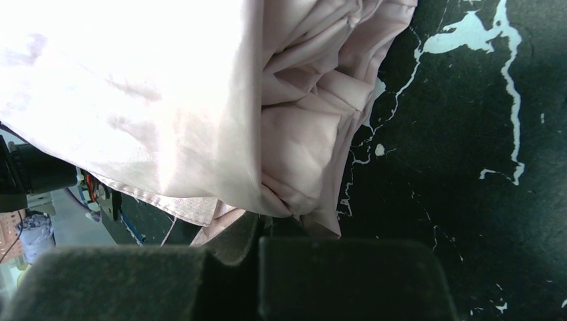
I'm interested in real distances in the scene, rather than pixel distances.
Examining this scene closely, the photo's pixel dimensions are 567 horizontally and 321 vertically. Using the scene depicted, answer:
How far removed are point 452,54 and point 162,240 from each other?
27.3cm

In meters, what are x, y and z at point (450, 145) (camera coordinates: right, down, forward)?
(0.056, -0.006, 0.096)

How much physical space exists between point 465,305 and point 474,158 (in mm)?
55

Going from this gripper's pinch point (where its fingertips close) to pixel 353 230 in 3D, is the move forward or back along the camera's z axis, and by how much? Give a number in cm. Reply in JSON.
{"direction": "back", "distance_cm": 2.0}

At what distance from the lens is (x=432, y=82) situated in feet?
0.312

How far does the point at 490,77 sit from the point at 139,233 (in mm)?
333

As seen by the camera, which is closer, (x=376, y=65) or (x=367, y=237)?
(x=376, y=65)

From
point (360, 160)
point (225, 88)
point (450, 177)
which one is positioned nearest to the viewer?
point (225, 88)

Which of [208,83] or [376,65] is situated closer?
[208,83]

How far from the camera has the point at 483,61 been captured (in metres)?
0.085

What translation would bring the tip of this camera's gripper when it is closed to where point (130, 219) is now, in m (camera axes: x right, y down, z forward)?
(-0.166, 0.045, 0.176)

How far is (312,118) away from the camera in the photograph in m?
0.100

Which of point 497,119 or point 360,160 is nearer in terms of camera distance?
point 497,119

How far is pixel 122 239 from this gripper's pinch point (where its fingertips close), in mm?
292

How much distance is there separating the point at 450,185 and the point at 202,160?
0.273 feet

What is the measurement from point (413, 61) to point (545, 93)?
0.037 meters

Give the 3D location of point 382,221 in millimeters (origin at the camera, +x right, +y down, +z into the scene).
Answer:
(40, 24, 119)

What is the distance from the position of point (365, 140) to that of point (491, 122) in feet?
0.137

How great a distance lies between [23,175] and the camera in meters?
0.310

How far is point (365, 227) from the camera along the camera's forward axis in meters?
0.125

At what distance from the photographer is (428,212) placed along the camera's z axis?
0.346ft

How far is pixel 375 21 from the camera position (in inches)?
3.80

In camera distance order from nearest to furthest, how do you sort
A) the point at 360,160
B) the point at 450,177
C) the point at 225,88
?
1. the point at 225,88
2. the point at 450,177
3. the point at 360,160

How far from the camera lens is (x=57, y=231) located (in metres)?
0.705

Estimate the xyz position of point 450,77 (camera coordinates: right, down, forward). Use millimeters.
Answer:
(53, -27, 91)

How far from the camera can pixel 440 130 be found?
0.097 meters

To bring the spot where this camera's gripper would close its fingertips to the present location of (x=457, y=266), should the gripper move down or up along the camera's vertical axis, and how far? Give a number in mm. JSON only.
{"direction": "down", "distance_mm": 19}
